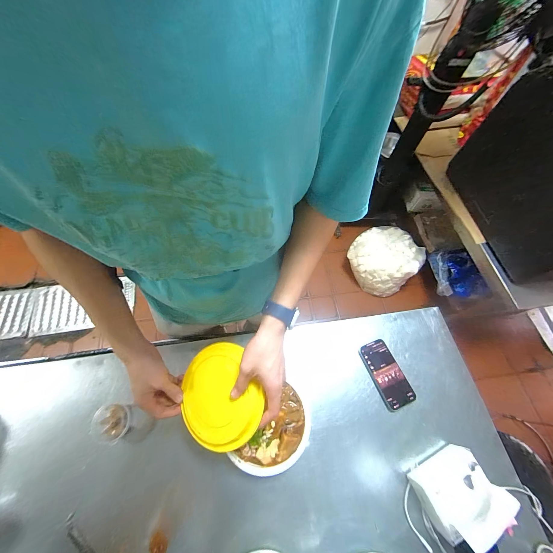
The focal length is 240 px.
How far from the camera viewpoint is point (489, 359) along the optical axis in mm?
1467

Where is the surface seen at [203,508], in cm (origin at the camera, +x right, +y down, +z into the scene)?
(-14.9, 47.1, 48.2)

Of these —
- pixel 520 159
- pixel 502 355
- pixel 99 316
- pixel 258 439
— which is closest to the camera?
pixel 99 316

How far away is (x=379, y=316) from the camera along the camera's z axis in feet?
2.017

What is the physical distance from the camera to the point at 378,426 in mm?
511

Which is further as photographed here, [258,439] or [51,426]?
[51,426]

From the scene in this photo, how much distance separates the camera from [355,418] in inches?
20.42

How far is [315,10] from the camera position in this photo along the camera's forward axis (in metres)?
0.142

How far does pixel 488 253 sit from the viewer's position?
1.044 meters

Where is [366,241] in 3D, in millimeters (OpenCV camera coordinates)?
(533, -209, 1401)

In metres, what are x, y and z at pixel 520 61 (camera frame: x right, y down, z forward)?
(1.044, -0.919, 1.013)

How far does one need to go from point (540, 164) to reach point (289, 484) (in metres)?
1.315

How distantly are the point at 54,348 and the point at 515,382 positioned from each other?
258.7cm

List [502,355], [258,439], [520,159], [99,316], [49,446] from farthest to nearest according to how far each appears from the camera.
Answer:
[502,355]
[520,159]
[49,446]
[258,439]
[99,316]

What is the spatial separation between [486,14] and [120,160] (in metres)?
1.212

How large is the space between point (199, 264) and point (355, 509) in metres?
0.547

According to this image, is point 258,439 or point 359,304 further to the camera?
point 359,304

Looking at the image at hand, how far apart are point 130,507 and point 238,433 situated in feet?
1.098

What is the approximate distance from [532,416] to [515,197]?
122.1 centimetres

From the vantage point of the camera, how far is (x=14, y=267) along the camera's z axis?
1.491 m

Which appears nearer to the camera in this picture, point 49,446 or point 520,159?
point 49,446

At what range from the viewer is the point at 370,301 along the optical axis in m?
1.495

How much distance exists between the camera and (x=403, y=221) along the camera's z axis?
64.86 inches
